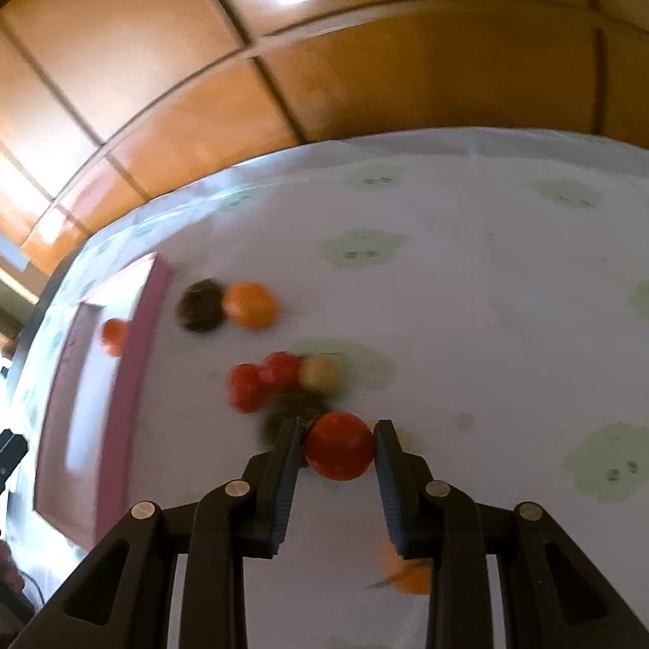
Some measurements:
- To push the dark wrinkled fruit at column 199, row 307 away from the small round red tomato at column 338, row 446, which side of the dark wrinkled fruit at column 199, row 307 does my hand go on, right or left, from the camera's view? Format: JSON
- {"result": "right"}
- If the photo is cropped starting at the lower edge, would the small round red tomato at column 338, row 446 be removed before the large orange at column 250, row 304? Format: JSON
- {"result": "yes"}
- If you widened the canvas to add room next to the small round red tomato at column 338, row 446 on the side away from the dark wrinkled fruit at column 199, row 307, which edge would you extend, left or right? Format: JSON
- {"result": "right"}
